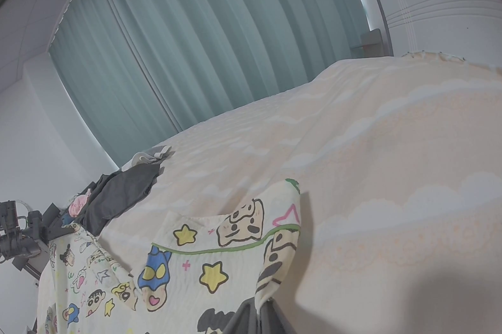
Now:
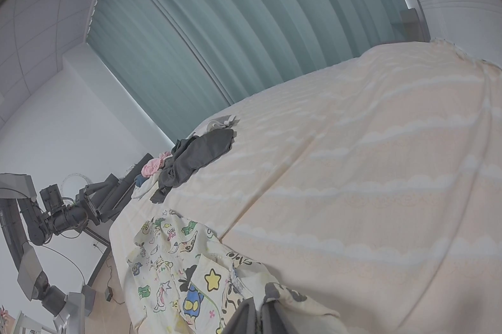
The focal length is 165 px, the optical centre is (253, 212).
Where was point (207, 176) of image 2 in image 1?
[113, 235]
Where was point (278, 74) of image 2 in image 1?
[229, 100]
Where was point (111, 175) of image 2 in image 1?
[52, 205]
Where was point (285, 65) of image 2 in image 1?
[236, 92]
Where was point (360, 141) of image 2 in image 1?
[342, 229]
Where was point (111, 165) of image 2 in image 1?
[53, 192]
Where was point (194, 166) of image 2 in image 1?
[107, 215]
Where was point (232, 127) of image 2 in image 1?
[163, 161]
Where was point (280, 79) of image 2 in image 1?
[230, 105]
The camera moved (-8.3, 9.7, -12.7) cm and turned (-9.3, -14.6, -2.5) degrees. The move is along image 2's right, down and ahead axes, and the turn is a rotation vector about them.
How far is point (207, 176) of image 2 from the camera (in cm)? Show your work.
Same point in image 1: (113, 235)
Lens distortion: too large to triangulate
Depth by eye ≈ 49.7 cm
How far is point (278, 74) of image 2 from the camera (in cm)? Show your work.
Same point in image 1: (229, 100)
Lens distortion: too large to triangulate
Depth by eye ≈ 113.8 cm
